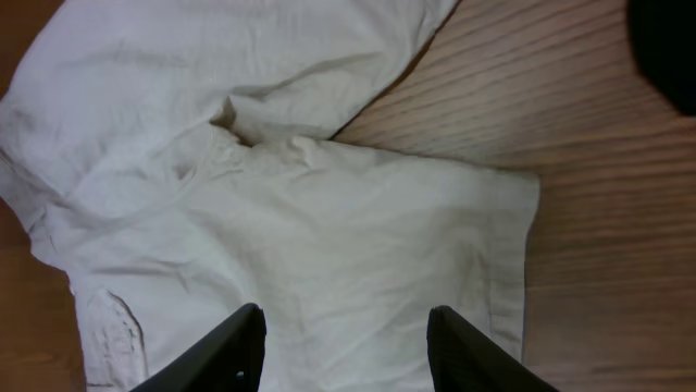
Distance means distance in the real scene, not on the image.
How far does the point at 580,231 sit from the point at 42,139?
1.967 ft

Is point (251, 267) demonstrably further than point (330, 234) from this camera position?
Yes

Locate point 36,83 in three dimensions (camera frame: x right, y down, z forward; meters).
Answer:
(-0.388, -0.140, 0.440)

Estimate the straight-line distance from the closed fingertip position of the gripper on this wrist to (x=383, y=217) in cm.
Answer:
20.6

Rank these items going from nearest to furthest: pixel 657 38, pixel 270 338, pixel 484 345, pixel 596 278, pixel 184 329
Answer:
pixel 484 345
pixel 657 38
pixel 596 278
pixel 270 338
pixel 184 329

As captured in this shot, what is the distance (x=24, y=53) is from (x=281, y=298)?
44.9 centimetres

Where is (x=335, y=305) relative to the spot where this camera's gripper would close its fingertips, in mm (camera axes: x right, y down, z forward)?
(-8, 67, 231)

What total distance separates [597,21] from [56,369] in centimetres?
75.2

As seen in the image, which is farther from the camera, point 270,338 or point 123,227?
point 123,227

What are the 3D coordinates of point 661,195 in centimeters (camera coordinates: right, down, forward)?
(20.5, 0.1, 22.6)

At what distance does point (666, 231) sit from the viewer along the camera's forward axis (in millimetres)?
228

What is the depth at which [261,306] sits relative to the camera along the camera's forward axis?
0.358 meters

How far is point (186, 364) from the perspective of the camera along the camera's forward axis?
0.061 metres

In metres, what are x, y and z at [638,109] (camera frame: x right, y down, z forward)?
(0.189, -0.055, 0.224)

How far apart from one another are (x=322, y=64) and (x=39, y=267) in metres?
0.503

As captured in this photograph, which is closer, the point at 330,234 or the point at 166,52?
the point at 330,234

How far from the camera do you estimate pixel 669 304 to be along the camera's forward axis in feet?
0.763

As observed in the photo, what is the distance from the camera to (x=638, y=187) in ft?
0.755

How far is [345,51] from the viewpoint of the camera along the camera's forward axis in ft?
0.951

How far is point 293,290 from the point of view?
0.342 metres

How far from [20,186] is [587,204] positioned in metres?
0.662

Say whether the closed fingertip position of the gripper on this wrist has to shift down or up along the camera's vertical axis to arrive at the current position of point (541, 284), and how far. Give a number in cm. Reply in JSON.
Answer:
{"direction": "down", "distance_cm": 3.2}

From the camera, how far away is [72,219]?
1.481 feet

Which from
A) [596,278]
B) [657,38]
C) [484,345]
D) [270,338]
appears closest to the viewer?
[484,345]

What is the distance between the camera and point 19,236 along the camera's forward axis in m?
0.501

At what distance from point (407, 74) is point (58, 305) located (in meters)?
0.557

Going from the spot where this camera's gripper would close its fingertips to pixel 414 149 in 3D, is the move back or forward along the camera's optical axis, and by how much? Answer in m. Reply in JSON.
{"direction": "forward", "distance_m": 0.186}
